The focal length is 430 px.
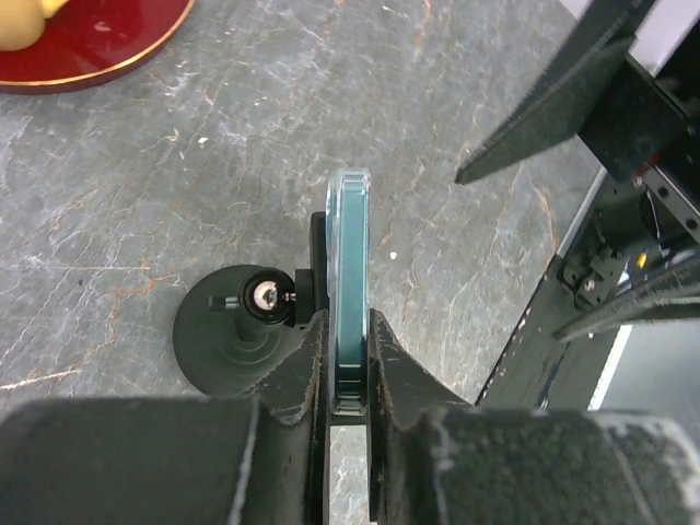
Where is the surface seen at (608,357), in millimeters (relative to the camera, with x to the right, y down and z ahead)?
(282, 104, 475)

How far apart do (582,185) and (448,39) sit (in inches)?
9.40

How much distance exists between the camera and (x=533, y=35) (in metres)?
0.55

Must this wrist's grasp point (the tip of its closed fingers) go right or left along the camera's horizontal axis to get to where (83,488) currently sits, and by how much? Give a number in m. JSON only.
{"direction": "left", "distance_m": 0.018}

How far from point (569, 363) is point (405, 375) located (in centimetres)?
43.4

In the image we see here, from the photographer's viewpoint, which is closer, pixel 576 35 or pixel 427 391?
pixel 427 391

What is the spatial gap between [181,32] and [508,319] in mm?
425

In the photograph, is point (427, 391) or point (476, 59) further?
point (476, 59)

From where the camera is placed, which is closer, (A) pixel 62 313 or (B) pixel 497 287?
(A) pixel 62 313

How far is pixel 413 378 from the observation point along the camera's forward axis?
0.284ft

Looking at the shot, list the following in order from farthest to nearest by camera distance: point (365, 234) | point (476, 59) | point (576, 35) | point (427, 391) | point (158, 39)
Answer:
point (476, 59) > point (158, 39) > point (576, 35) > point (365, 234) > point (427, 391)

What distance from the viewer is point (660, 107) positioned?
188 millimetres

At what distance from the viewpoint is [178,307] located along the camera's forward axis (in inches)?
13.15

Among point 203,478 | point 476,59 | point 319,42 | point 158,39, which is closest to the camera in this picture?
point 203,478

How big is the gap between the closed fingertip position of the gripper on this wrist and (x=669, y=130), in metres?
0.17

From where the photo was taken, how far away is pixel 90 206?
338 mm

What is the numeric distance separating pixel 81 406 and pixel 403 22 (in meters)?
0.54

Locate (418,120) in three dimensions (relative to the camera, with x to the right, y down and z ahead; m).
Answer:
(0.067, -0.155, 0.462)

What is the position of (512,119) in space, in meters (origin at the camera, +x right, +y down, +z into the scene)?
(0.073, -0.067, 0.199)

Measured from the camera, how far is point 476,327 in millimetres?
431

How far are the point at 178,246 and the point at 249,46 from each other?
0.21 meters

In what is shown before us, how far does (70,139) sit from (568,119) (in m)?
0.36

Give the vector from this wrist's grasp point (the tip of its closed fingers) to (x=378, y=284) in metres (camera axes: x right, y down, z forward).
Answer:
(0.023, 0.001, 0.256)

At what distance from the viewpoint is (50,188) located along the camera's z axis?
33.2 centimetres

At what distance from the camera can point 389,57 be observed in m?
0.47

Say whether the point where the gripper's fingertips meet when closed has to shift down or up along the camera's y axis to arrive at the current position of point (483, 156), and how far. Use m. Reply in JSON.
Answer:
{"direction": "up", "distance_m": 0.071}

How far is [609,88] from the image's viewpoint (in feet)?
0.67
